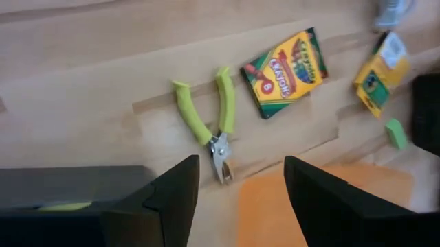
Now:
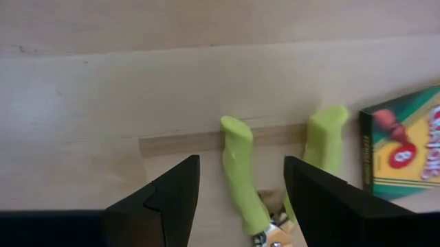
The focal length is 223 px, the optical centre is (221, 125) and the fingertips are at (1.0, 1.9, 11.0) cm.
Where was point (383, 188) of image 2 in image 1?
[266, 106]
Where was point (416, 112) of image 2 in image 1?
[263, 63]
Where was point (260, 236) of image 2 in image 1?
[210, 146]
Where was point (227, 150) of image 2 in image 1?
[179, 98]
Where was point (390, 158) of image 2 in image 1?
[262, 89]
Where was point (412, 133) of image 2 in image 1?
[266, 74]
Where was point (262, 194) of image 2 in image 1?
[207, 124]
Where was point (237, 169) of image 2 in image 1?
[187, 107]
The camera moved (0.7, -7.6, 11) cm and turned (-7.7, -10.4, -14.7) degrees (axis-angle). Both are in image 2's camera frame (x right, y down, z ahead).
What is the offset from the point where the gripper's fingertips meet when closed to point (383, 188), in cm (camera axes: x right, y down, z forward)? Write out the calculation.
Same point in image 1: (266, 106)
Lens distortion: small
With the camera's turn undone = (266, 106) rotated by (7.7, 10.4, 14.7) degrees = (319, 92)
Disparity in y = 92 - 188 = -96 px
Pixels from centre = 92 - 125 = -33 px
Depth = (focal length * move down - pixels from centre * move ahead) / disparity = (223 * (-7.6) - (-33) * 11) / (-96) = (-1694.8 - (-363)) / (-96) = -1331.8 / (-96) = 13.9 cm
Right of the camera = (x - centre x) * depth / focal length = (383 - 221) * 13.9 / 223 = 10.1 cm
Down from the camera = (y - centre y) * depth / focal length = (188 - 125) * 13.9 / 223 = 3.9 cm
Offset = (right, down, depth) - fingertips = (10.1, 3.9, 13.9) - (1.0, 1.9, 11.0) = (9.1, 2.0, 2.9) cm
Between the fingers? no
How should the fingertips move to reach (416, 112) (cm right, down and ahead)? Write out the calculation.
Same point in image 1: (263, 63)
Lens distortion: small
With the camera's turn undone = (263, 63) rotated by (7.7, 10.4, 14.7) degrees = (330, 44)
Disparity in x = 330 - 416 = -86 px
Pixels from centre = 330 - 221 = 109 px
Depth = (focal length * move right - pixels from centre * move ahead) / disparity = (223 * 0.7 - 109 * 11) / (-86) = (156.1 - 1199) / (-86) = -1042.9 / (-86) = 12.1 cm
Right of the camera = (x - centre x) * depth / focal length = (416 - 221) * 12.1 / 223 = 10.6 cm
Down from the camera = (y - centre y) * depth / focal length = (112 - 125) * 12.1 / 223 = -0.7 cm
Offset = (right, down, depth) - fingertips = (10.6, -0.7, 12.1) - (1.0, 1.9, 11.0) = (9.6, -2.6, 1.1) cm
Between the fingers? no
